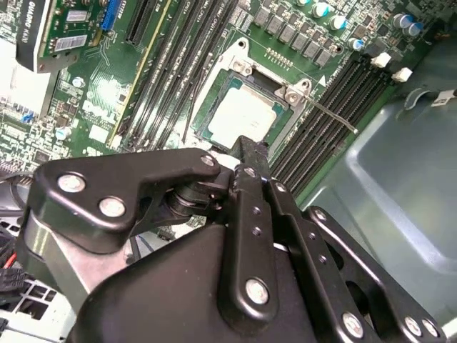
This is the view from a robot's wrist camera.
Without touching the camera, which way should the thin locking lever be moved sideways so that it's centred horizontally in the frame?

left

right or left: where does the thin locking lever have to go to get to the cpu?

left

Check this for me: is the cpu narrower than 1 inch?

no

